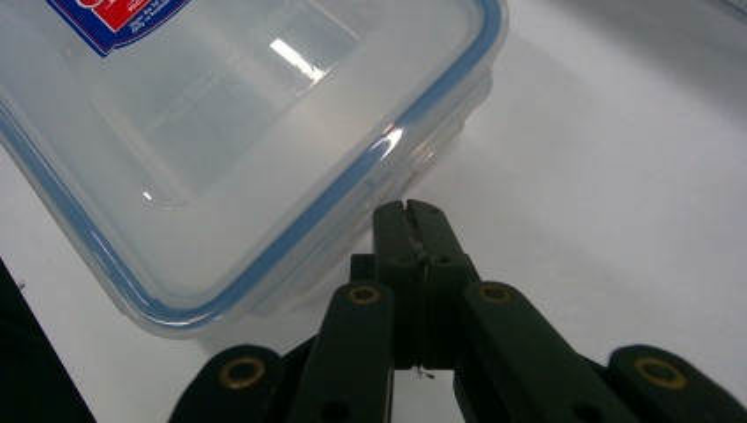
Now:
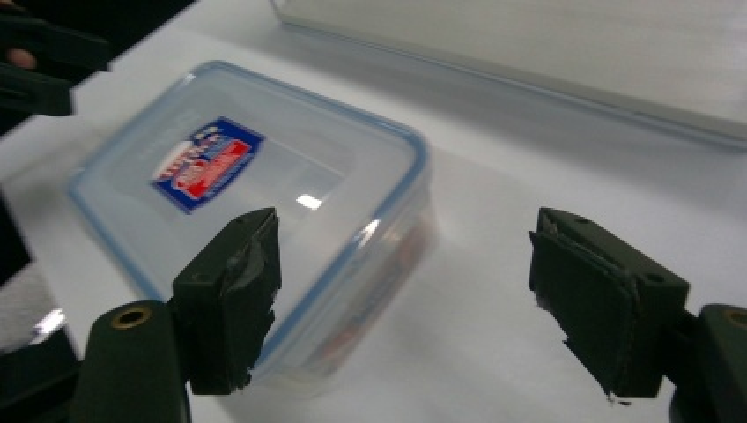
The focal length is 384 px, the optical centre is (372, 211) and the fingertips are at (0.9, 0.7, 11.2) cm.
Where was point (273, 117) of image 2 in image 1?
out of view
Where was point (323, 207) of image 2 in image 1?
[326, 83]
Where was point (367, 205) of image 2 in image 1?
[395, 94]
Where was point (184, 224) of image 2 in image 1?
[96, 72]
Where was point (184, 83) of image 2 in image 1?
out of view
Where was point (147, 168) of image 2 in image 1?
out of view
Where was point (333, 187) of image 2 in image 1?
[343, 55]
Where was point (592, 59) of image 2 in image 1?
out of view
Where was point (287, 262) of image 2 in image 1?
[268, 159]
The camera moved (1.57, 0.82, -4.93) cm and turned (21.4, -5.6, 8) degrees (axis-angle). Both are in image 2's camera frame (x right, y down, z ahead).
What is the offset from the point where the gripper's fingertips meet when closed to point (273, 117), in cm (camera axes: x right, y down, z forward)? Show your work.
Same point in image 1: out of view, so can't triangulate
Depth by eye ~ 19.0 cm
Right of the camera = (x - centre x) * depth / focal length = (273 - 372) * 19.0 / 384 = -4.9 cm
Down from the camera = (y - centre y) * depth / focal length = (117 - 211) * 19.0 / 384 = -4.7 cm
From the fingertips = (right, down, depth) - fingertips = (-4.9, -4.7, 19.0) - (0.9, 0.7, 11.2) = (-5.8, -5.4, 7.8) cm
Would closing now pinch that exact spot? no
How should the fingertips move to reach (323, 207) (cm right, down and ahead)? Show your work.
Same point in image 1: (326, 83)
Lens distortion: small
Corrected for the turn = (326, 83) rotated by (-21.4, 5.6, -8) degrees = (359, 236)
Disparity in x = 359 - 323 = 36 px
Pixels from centre = 359 - 372 = -13 px
Depth = (focal length * move right - pixels from centre * move ahead) / disparity = (384 * 1.57 - (-13) * (-4.93)) / 36 = (602.88 - 64.09) / 36 = 538.79 / 36 = 15.0 cm
Right of the camera = (x - centre x) * depth / focal length = (323 - 372) * 15.0 / 384 = -1.9 cm
Down from the camera = (y - centre y) * depth / focal length = (207 - 211) * 15.0 / 384 = -0.2 cm
From the fingertips = (right, down, depth) - fingertips = (-1.9, -0.2, 15.0) - (0.9, 0.7, 11.2) = (-2.8, -0.9, 3.8) cm
Would closing now pinch that exact spot? no
